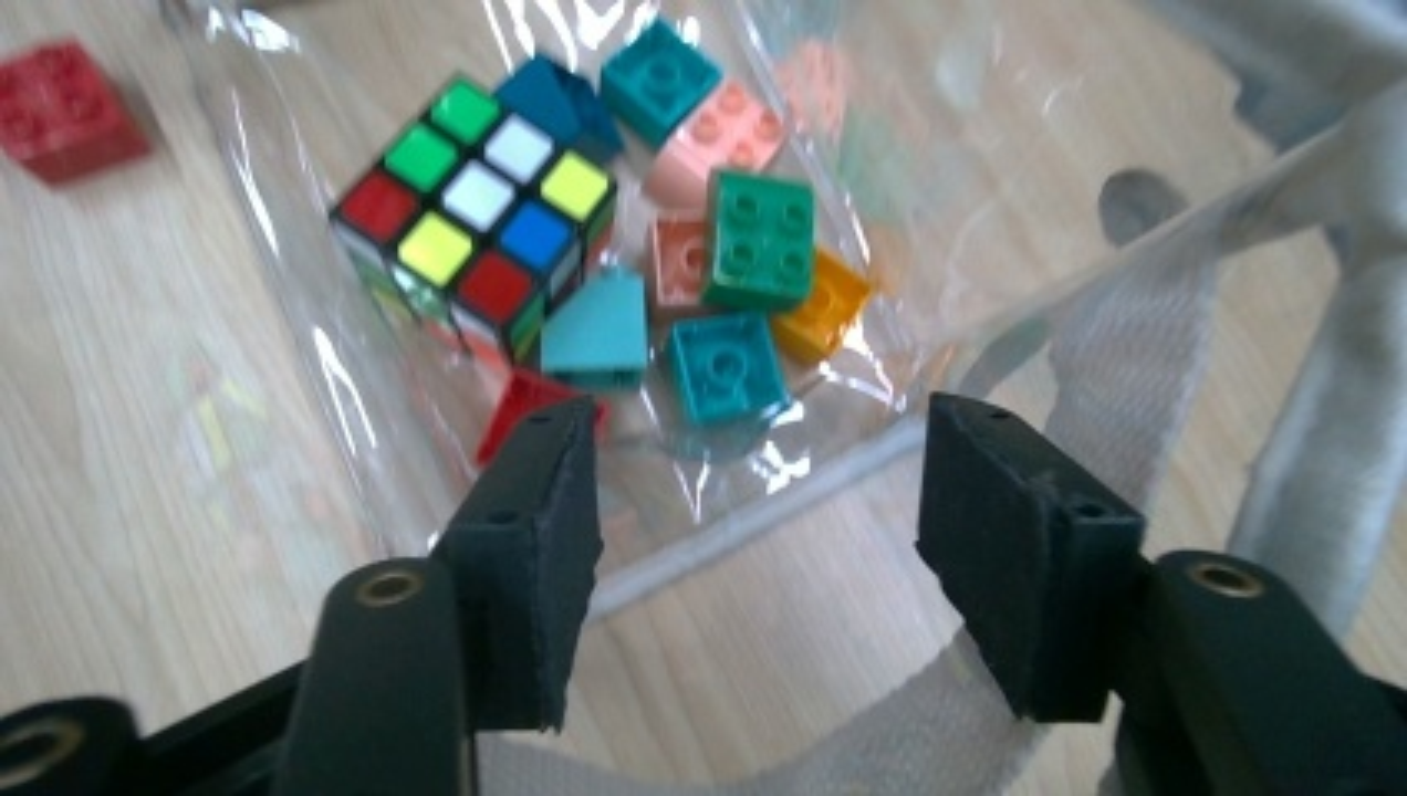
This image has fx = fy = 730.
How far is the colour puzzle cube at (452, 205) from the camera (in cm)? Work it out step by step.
True span ≈ 6.0 cm
Edges: (383, 159), (573, 286)
Apparent span = √((573 - 383)² + (286 - 159)²) = 229 px
Distance from the camera = focal length × true span / apparent span = 730 × 6.0 / 229 = 19.1 cm
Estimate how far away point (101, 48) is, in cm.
23.9
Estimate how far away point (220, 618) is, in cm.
21.0
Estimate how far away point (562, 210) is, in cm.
19.7
